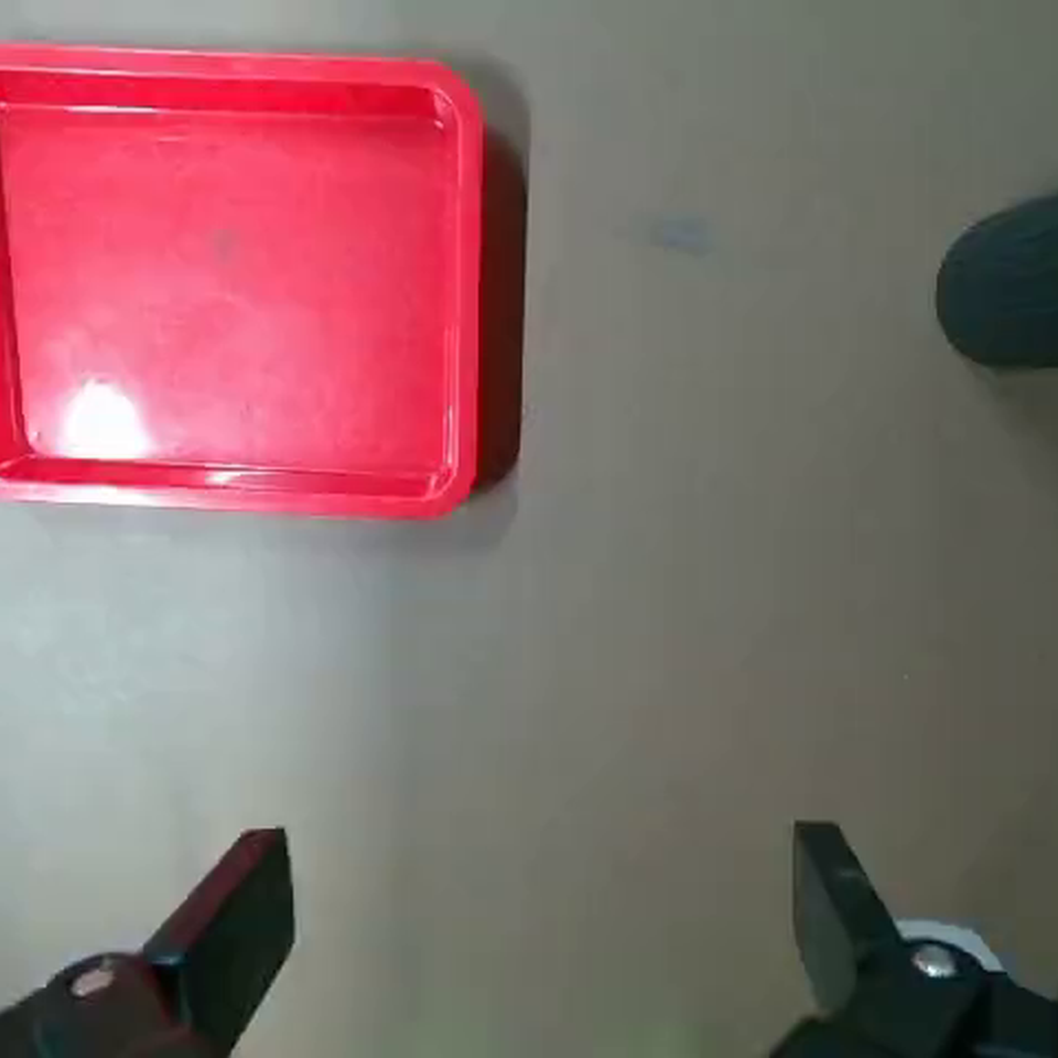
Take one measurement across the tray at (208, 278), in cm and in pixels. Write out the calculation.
Physical size ≈ 26.3 cm
Edge pixels: (205, 507), (223, 53)
Size in pixels = sqrt((223 - 205)^2 + (507 - 53)^2) = 454 px
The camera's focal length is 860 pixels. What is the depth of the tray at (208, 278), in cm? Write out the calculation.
Depth = focal length * physical size / size in pixels = 860 * 26.3 / 454 = 49.8 cm
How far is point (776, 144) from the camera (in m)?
0.51
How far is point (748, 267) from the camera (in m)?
0.52
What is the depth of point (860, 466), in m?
0.55
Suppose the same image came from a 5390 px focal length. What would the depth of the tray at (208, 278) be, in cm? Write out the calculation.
Depth = focal length * physical size / size in pixels = 5390 * 26.3 / 454 = 312.2 cm
